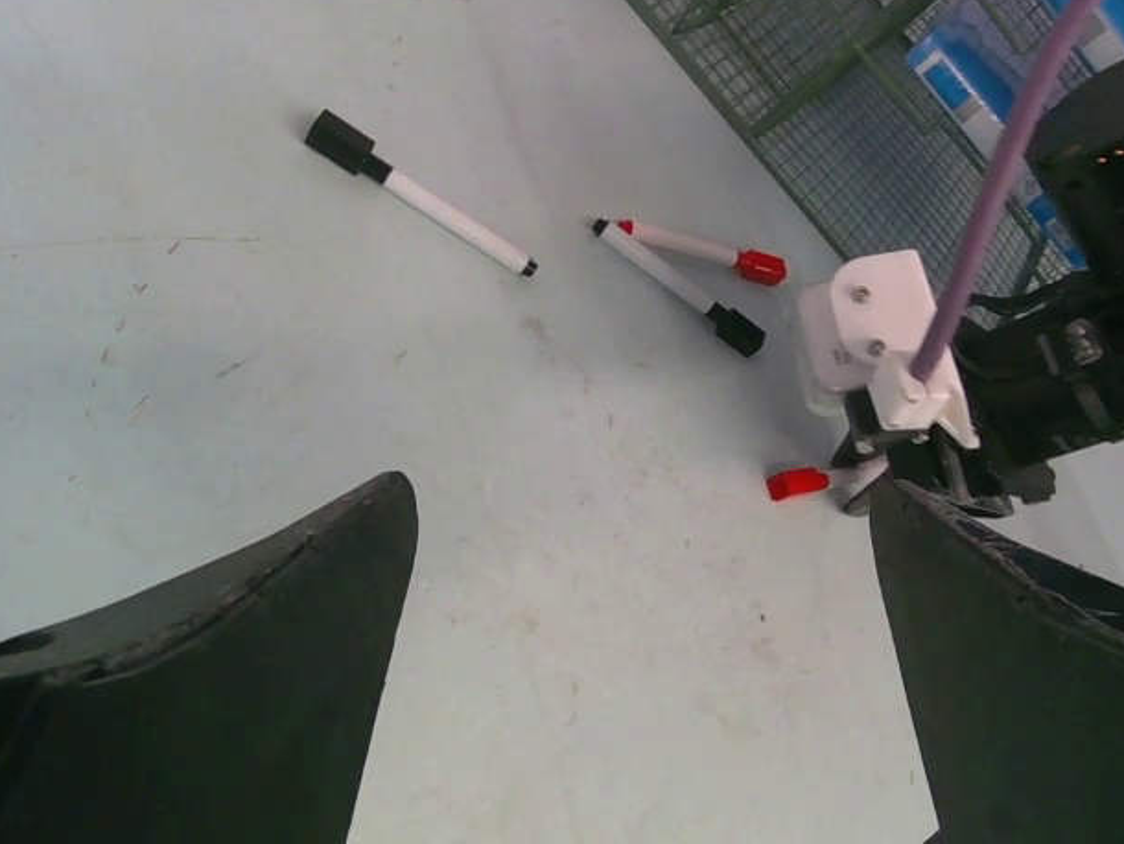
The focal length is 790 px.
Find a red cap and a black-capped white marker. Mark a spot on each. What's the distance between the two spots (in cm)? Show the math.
Red cap: at (796, 483), depth ≈ 38.2 cm
Black-capped white marker: at (336, 139), depth ≈ 31.0 cm
Offset in the image plane ≈ 24.1 cm
Depth offset = 38.2 - 31.0 = 7.2 cm
Straight-line distance = sqrt(offset in the image plane^2 + depth offset^2) = sqrt(24.1^2 + 7.2^2) = 25.2 cm
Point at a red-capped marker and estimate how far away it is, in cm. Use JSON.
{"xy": [760, 264], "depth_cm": 43.2}
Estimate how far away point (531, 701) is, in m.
0.279
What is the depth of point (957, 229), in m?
0.601
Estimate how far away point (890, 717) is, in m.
0.372
